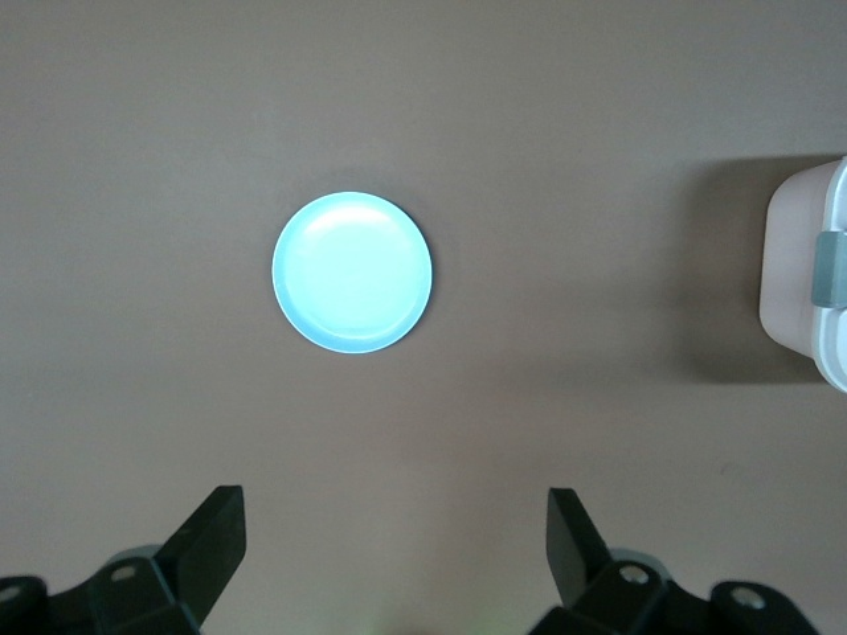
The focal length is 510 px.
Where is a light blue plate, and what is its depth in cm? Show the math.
Location: (351, 270)
Endpoints: (280, 236), (424, 309)
Apparent size = sqrt((424 - 280)^2 + (309 - 236)^2) = 161 px
Physical size: about 18.4 cm
Depth = focal length * physical size / apparent size = 510 * 18.4 / 161 = 58.3 cm
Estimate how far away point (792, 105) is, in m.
0.546
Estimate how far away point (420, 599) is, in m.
0.679
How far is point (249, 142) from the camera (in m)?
0.583
